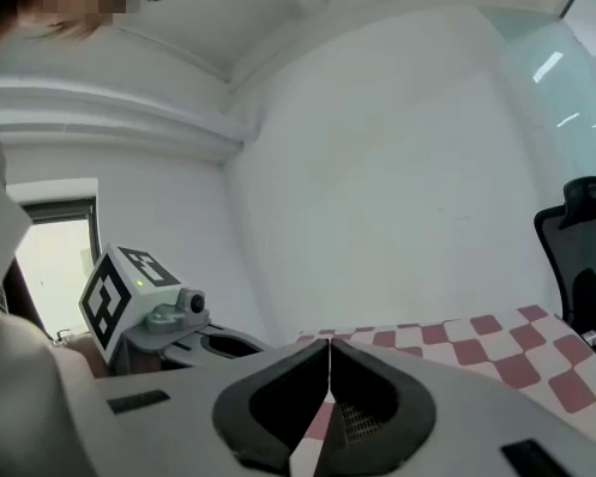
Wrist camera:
distance camera to the spot at pixel (343, 86) = 939 millimetres
the spot at pixel (411, 282) z distance from camera = 861 millimetres
the spot at pixel (265, 119) depth from viewpoint = 1311 millimetres
the spot at pixel (335, 308) distance to camera = 1164 millimetres
estimated depth of the spot at pixel (373, 251) = 971 millimetres
